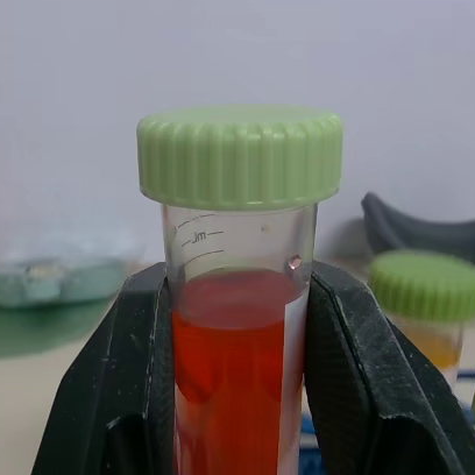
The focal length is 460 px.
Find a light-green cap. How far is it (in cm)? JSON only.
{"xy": [254, 157], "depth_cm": 6.6}
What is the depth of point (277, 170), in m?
0.067
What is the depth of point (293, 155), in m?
0.067
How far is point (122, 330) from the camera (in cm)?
7.0
